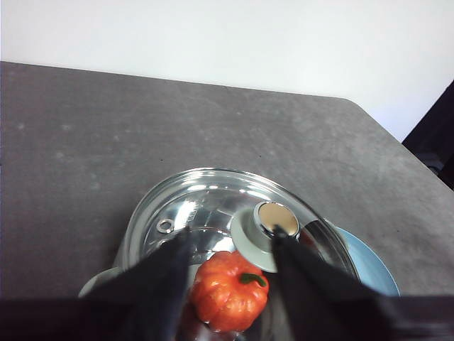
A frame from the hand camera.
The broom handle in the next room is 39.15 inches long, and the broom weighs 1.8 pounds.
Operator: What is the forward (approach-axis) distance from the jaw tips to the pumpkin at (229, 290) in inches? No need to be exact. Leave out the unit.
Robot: 5
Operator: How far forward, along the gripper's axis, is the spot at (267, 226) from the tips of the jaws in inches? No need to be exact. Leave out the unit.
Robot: 5
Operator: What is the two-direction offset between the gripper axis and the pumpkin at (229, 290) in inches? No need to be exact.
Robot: left by 0; down by 6
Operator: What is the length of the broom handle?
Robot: The broom handle is 39.15 inches long.
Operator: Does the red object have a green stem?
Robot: Yes, the red object has a green stem.
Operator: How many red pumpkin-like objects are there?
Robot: One
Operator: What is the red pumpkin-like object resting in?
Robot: A shiny metal bowl or pan
